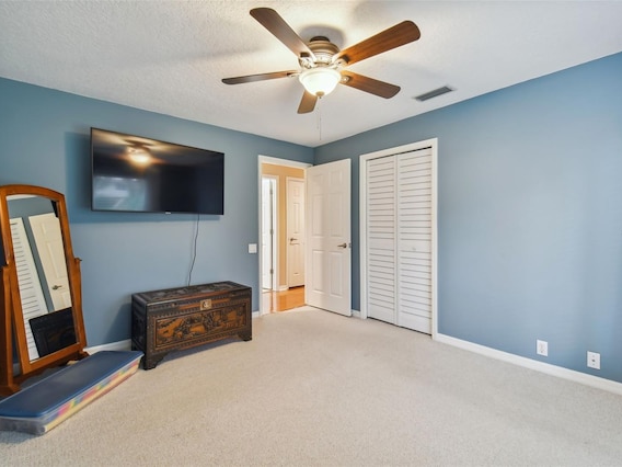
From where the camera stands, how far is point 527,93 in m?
2.66

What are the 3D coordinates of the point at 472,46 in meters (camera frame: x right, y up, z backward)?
(1.10, 1.27, -2.14)

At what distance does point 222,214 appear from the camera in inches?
147

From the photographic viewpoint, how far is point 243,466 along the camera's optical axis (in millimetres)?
1604

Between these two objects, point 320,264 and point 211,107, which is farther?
point 320,264

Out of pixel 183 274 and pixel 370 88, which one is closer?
pixel 370 88

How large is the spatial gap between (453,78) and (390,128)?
1209mm

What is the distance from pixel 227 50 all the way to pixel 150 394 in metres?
2.51

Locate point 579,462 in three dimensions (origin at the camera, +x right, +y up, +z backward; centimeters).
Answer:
(139, -118, -163)

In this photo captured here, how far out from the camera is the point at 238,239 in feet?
13.0

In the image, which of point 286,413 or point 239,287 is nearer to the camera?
point 286,413

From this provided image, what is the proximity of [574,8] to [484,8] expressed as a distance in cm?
51

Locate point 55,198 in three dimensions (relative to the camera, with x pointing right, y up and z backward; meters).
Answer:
(-2.15, 0.29, -2.64)

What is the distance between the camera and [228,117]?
3.51 meters

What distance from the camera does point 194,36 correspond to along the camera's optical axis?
2.02m

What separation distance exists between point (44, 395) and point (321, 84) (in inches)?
105

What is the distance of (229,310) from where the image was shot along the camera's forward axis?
10.6ft

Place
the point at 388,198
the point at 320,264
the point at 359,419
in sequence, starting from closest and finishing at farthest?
the point at 359,419
the point at 388,198
the point at 320,264

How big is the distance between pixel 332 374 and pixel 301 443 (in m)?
0.85

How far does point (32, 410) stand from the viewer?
6.03 feet

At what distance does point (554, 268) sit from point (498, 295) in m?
0.51

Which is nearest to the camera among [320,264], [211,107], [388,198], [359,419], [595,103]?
[359,419]

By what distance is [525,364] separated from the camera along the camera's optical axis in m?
2.70
